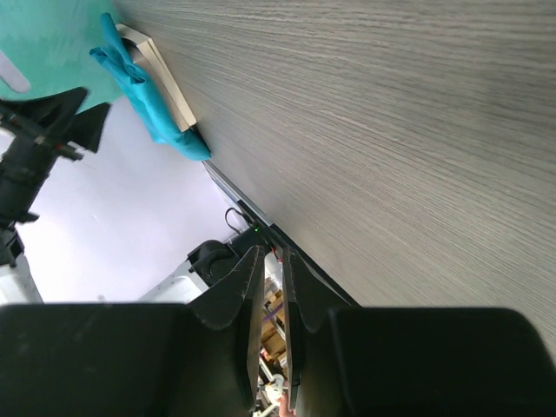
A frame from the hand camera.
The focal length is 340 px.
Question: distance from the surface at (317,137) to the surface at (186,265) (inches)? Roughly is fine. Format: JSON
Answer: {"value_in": 18}

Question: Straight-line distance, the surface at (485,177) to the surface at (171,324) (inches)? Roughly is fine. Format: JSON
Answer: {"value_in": 5}

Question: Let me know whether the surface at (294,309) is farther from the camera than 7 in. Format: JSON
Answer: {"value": false}

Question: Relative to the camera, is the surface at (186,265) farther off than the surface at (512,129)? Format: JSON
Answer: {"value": true}

